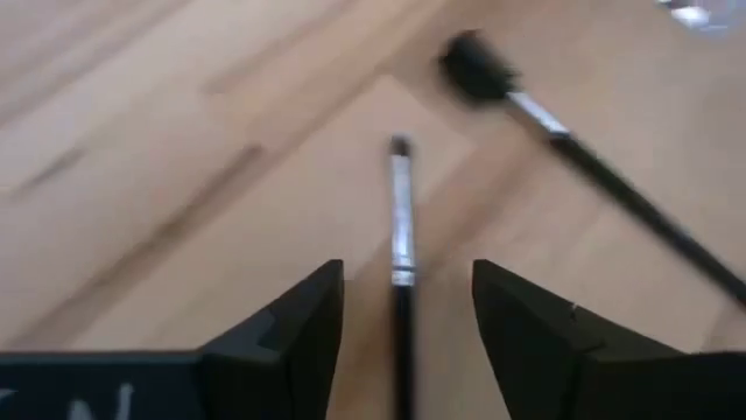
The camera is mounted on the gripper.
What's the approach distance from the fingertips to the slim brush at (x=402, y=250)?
0.3 inches
